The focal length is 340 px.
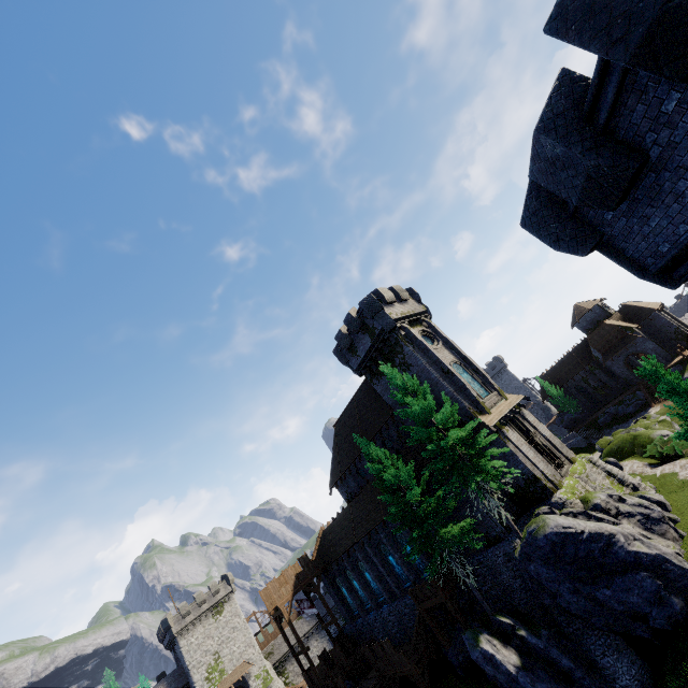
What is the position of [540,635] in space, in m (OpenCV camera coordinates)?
(11.07, 16.46, 19.41)

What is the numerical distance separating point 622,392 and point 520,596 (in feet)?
147

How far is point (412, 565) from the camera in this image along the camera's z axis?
29.3 meters

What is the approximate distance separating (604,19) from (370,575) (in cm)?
4006

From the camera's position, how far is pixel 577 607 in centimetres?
1788

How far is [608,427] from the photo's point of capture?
4872cm

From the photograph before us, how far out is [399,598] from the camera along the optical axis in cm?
3145

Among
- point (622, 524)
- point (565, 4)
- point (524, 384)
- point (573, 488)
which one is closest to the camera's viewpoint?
point (565, 4)

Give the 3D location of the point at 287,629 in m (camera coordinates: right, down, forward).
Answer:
(-9.91, 50.12, 60.41)

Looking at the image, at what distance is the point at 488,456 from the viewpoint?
2030 cm

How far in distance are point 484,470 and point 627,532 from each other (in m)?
7.24

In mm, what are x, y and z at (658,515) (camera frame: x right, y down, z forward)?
(18210, 9930, 19922)

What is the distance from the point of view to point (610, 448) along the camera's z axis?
36125 millimetres

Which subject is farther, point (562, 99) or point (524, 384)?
point (524, 384)

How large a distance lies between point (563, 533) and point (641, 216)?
1781cm

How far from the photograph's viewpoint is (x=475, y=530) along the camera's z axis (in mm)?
24125

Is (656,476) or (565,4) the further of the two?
(656,476)

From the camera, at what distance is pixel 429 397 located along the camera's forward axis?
68.9 ft

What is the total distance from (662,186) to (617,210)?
127cm

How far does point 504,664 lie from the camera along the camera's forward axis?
18656 millimetres

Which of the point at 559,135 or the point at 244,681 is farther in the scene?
the point at 244,681

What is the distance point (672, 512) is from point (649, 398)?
29.5m

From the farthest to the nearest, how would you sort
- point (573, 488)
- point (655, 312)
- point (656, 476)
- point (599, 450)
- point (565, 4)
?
point (655, 312) > point (599, 450) > point (656, 476) > point (573, 488) > point (565, 4)
